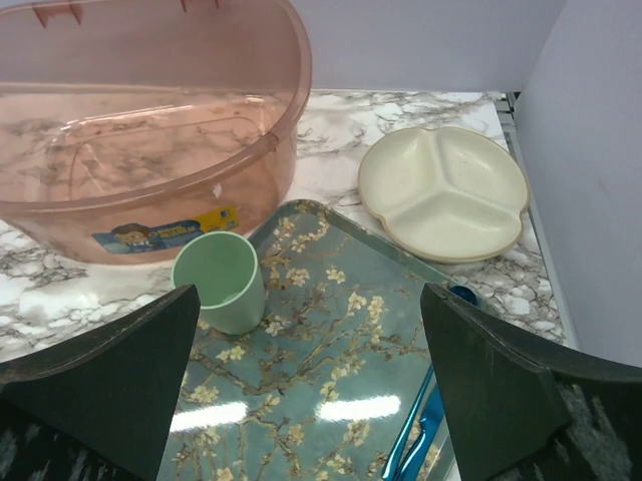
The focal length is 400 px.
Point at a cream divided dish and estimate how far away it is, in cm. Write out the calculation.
Position in the image: (446, 190)
Opposite edges: (360, 194), (529, 194)
Span in the image = 529 - 360 = 169 px
True span ≈ 20.5 cm
Depth = focal length × true span / span in the image = 400 × 20.5 / 169 = 48.5 cm
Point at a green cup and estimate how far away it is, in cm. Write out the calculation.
Position in the image: (219, 261)
Opposite edges: (191, 241), (259, 321)
Span in the image = √((259 - 191)² + (321 - 241)²) = 105 px
True span ≈ 10.9 cm
Depth = focal length × true span / span in the image = 400 × 10.9 / 105 = 41.5 cm
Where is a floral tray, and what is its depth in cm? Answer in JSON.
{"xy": [306, 396], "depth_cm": 39.5}
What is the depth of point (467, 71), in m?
0.609
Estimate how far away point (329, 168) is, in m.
0.551
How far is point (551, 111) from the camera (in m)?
0.549
